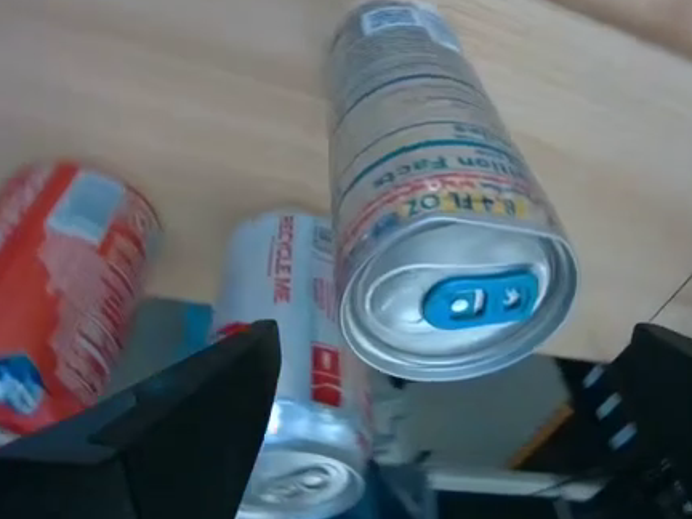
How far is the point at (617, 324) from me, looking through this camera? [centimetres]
Approximately 33 centimetres
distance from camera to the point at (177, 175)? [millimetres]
Approximately 240 millimetres
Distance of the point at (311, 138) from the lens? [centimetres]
Approximately 23 centimetres
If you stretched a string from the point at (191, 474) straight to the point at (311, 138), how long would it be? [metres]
Approximately 0.18 metres
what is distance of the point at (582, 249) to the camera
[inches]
Approximately 11 inches
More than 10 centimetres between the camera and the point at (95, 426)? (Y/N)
N
